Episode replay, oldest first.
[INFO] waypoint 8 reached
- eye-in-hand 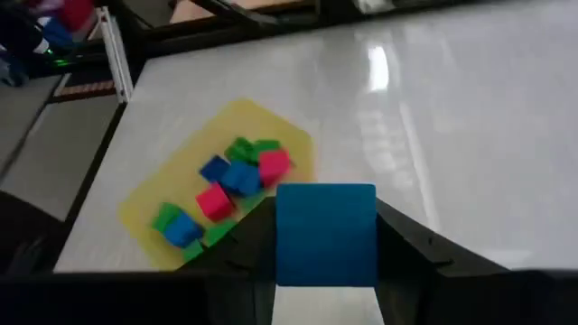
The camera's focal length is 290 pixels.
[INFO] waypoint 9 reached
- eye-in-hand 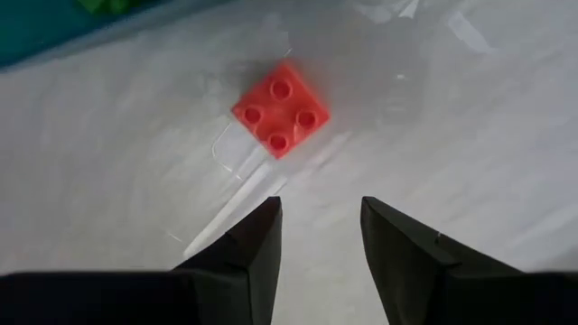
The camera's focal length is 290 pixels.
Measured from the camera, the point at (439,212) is 17.3 centimetres away.
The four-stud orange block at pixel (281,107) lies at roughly 13.0 centimetres from the camera.
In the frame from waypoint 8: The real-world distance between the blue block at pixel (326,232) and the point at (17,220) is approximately 47.5 centimetres.
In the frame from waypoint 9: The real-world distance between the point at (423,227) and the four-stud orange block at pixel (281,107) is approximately 7.6 centimetres.
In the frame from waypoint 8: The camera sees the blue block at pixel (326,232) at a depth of 8.7 centimetres.
